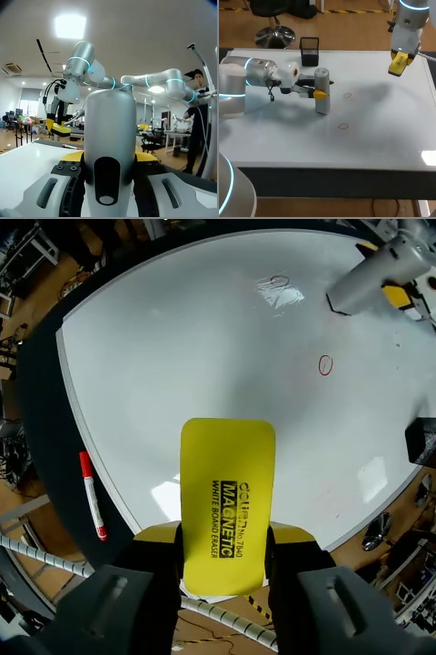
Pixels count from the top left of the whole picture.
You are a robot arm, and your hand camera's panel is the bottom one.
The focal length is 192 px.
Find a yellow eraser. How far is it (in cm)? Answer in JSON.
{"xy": [228, 464], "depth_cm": 8.7}
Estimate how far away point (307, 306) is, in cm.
21.4
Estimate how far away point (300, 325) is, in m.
0.217
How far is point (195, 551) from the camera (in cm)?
8.3
